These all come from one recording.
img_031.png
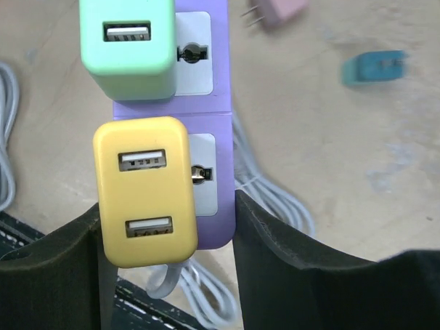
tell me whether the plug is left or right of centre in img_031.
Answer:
left
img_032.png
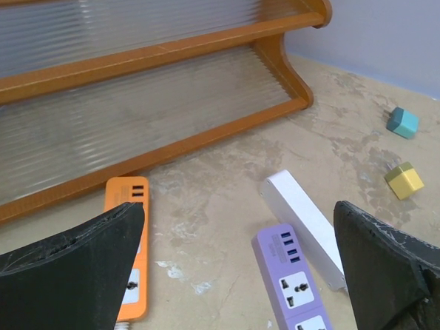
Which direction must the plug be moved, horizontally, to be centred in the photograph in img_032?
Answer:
left
